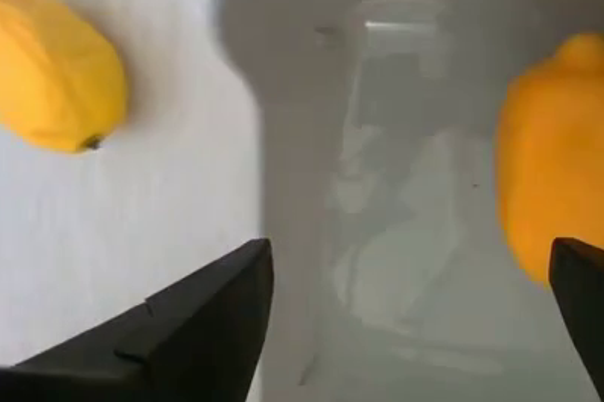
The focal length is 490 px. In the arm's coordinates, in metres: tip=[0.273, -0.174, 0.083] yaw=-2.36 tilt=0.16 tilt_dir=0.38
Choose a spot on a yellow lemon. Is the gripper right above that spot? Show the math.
Yellow lemon: pixel (37, 65)
Where the gripper would land: (425, 173)
Gap right in the picture ≈ -0.133 m
Gap up in the picture ≈ 0.042 m
Picture right, in the arm's axes = (cos(yaw), sin(yaw)) = (cos(-2.36), sin(-2.36)) = (-0.710, -0.704)
Picture up, in the arm's axes = (-sin(yaw), cos(yaw)) = (0.704, -0.710)
Move = gap right × picture right + gap up × picture up = -0.133 × (-0.710, -0.704) + 0.042 × (0.704, -0.710) = (0.124, 0.064) m
Goal = tip + move = (0.273, -0.174) + (0.124, 0.064) = (0.397, -0.110) m
Distance to move = √(0.124² + 0.064²) = 0.140 m
Lined up (within 0.02 m)? 0.140 ≥ 0.02, so no
